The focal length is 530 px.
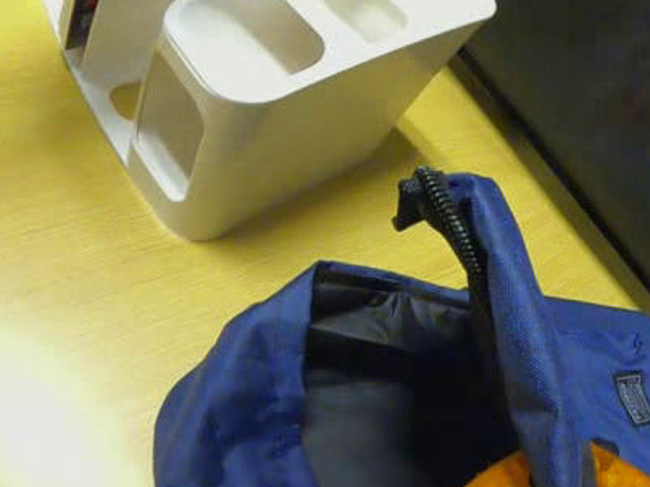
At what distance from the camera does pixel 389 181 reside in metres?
0.465

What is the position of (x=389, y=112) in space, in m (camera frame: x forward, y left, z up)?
(0.394, -0.046, 0.116)

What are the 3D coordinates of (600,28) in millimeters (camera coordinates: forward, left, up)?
(395, -239, 236)

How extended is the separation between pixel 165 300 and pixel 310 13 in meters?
0.223

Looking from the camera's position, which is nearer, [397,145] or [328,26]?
[328,26]

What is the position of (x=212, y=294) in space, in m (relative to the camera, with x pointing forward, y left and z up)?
(0.353, 0.081, -0.038)

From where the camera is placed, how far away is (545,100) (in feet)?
1.607

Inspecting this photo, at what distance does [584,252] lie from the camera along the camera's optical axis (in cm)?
49.3

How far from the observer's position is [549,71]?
1.540 feet

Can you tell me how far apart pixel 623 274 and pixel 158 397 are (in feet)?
1.571

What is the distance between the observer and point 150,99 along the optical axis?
30.7 centimetres

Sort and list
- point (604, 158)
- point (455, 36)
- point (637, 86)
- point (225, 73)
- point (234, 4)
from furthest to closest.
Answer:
point (604, 158) → point (637, 86) → point (455, 36) → point (234, 4) → point (225, 73)

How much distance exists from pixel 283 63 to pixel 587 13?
0.304 meters

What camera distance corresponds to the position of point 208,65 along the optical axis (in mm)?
252

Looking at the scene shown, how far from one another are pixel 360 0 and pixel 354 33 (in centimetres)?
6.6

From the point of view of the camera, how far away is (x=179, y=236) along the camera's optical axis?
0.363 metres

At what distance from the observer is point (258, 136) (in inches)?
10.84

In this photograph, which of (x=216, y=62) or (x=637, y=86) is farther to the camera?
(x=637, y=86)

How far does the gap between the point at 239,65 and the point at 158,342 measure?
0.632 feet

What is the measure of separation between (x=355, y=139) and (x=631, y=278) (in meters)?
0.355

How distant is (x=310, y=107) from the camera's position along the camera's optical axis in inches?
11.21

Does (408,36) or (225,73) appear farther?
(408,36)

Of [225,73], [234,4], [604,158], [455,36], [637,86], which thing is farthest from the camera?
[604,158]
